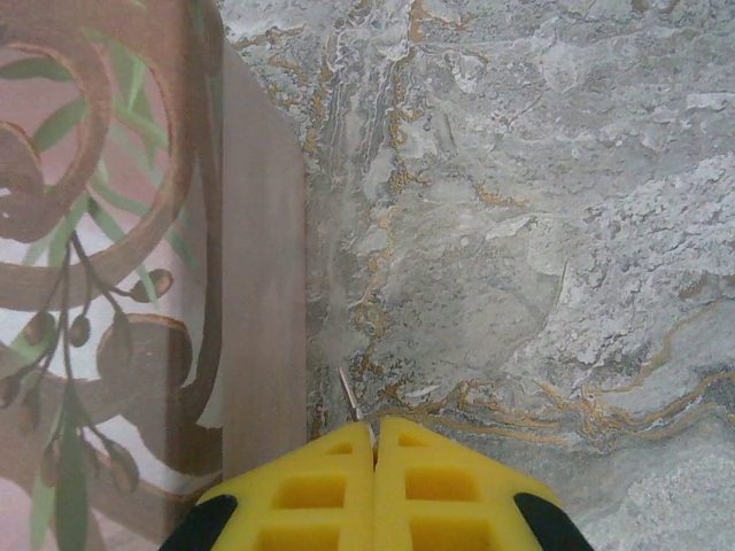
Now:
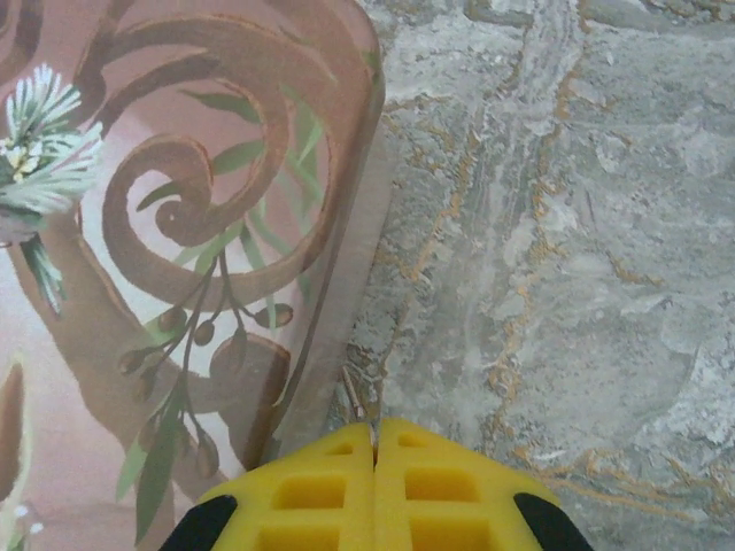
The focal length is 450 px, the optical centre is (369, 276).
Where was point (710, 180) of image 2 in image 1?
[569, 93]
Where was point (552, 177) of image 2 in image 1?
[410, 103]
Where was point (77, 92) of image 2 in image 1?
out of view
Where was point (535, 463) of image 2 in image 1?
[407, 401]
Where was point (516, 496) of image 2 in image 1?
on the gripper
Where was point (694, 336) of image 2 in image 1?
[561, 256]
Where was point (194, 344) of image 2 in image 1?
moved
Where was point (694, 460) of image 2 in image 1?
[566, 383]
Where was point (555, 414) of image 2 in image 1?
[424, 349]
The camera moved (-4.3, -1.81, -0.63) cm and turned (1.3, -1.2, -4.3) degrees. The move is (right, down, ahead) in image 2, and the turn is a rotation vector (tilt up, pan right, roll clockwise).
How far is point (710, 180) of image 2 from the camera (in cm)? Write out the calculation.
Match in image 1: (569, 93)
Lens distortion: small
With the camera's turn undone = (569, 93) rotated by (-1.3, 1.2, 4.3) degrees = (591, 119)
Parallax in x = 591 - 710 = -119 px
Pixels from centre = 591 - 369 = 222 px
Depth = (focal length * move right - pixels from centre * move ahead) / parallax = (450 * (-4.3) - 222 * (-0.63)) / (-119) = (-1935 - (-139.86)) / (-119) = -1795.14 / (-119) = 15.1 cm
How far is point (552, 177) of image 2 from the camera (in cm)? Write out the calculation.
Match in image 1: (410, 103)
Lens distortion: small
With the camera's turn undone = (410, 103) rotated by (-1.3, 1.2, 4.3) degrees = (432, 118)
Parallax in x = 432 - 552 = -120 px
Pixels from centre = 432 - 369 = 63 px
Depth = (focal length * move right - pixels from centre * move ahead) / parallax = (450 * (-4.3) - 63 * (-0.63)) / (-120) = (-1935 - (-39.69)) / (-120) = -1895.31 / (-120) = 15.8 cm
